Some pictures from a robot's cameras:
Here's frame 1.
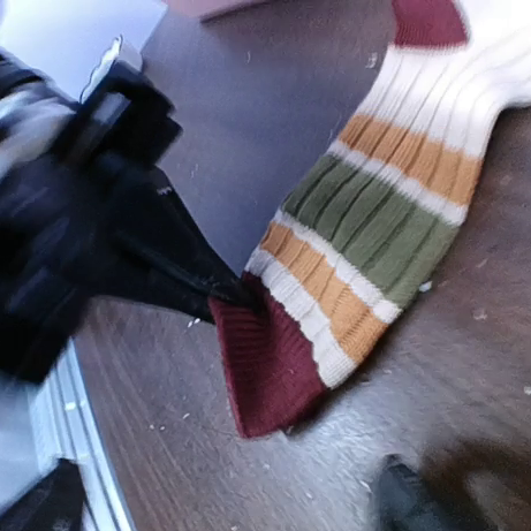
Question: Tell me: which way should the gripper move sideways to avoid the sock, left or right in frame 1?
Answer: Left

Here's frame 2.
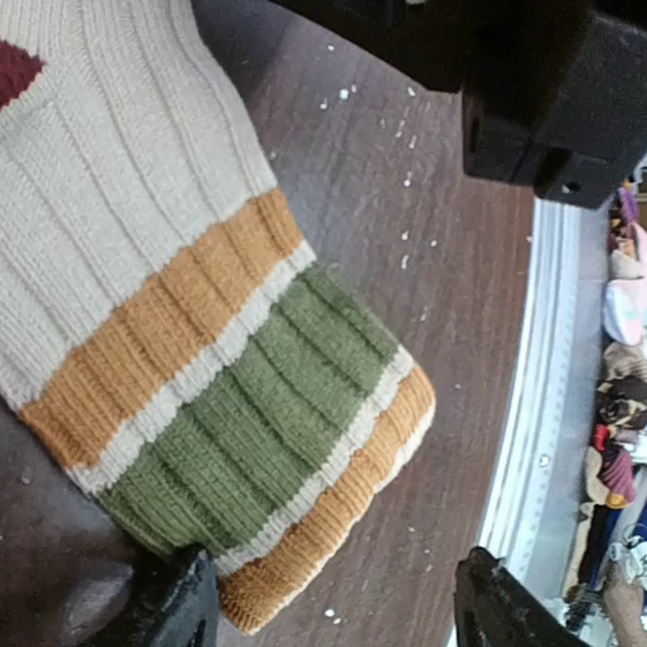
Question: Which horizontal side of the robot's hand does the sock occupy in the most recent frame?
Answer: Left

